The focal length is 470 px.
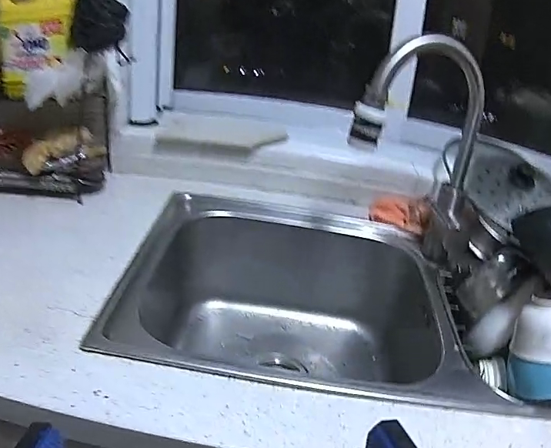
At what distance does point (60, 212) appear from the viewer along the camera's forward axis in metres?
0.717

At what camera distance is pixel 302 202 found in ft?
2.863

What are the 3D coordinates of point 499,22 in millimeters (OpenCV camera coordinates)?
(478, -440, 856)

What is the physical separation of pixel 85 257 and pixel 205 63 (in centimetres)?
46.7

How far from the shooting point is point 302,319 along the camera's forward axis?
862 mm

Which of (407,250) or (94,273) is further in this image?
(407,250)

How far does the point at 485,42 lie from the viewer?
87.7 centimetres

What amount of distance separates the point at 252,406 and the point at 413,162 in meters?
0.646

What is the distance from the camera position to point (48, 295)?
530mm

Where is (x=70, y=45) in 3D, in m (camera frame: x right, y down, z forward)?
(-0.317, -0.301, 0.672)

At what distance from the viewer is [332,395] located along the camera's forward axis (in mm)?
477

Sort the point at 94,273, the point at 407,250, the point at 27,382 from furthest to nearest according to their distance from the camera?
1. the point at 407,250
2. the point at 94,273
3. the point at 27,382

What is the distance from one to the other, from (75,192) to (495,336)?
69.3 cm

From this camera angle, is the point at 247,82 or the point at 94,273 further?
the point at 247,82

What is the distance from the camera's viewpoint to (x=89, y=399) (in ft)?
1.346

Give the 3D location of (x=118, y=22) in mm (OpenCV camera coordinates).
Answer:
(-246, -342, 699)

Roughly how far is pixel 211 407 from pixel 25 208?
505 millimetres

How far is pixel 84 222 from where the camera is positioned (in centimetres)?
69.8

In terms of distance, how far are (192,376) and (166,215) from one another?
1.141 ft

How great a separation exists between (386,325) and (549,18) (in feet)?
2.517

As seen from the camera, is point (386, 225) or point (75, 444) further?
point (386, 225)

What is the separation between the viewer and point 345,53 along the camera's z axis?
88.6 cm

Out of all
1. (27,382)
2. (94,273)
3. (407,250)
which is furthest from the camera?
(407,250)
